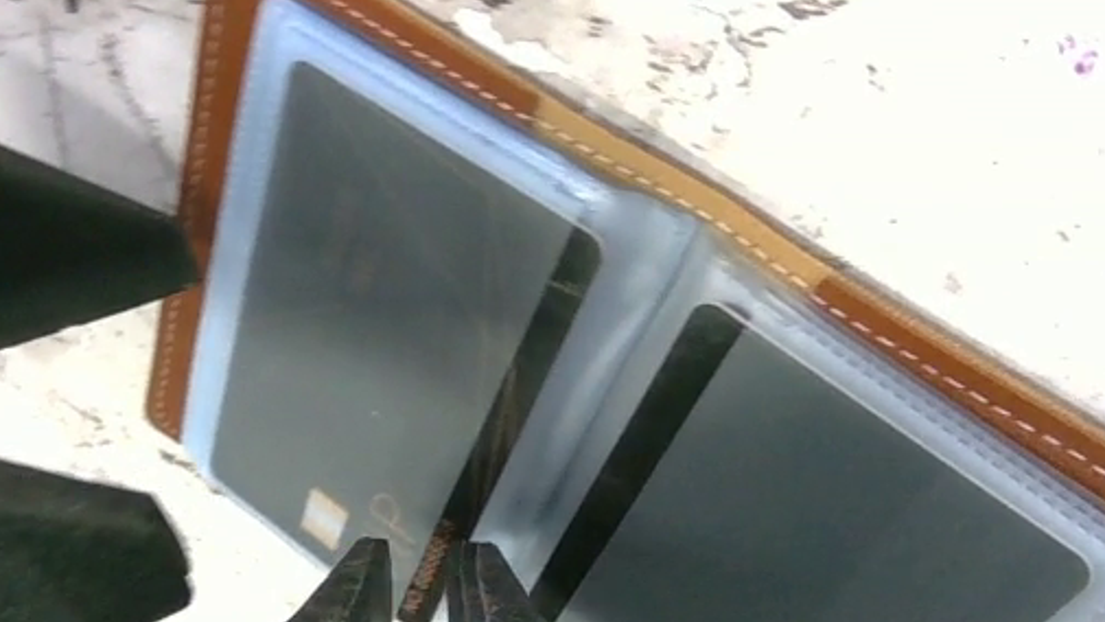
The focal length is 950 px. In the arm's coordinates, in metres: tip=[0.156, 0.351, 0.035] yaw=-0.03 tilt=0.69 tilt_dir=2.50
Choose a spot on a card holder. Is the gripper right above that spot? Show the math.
Card holder: at (508, 347)
Where the gripper would land: (458, 529)
Error right in the image ≈ 0.009 m
Error up in the image ≈ 0.034 m
Image right, in the arm's axes = (cos(yaw), sin(yaw)) = (cos(-0.03), sin(-0.03)) = (1.000, -0.030)
Image up, in the arm's axes = (-sin(yaw), cos(yaw)) = (0.030, 1.000)
Move = error right × image right + error up × image up = 0.009 × (1.000, -0.030) + 0.034 × (0.030, 1.000) = (0.010, 0.034) m
Goal = tip + move = (0.156, 0.351) + (0.010, 0.034) = (0.166, 0.385) m
Distance to move = √(0.010² + 0.034²) = 0.035 m
Lined up (within 0.02 m)? 0.035 ≥ 0.02, so no
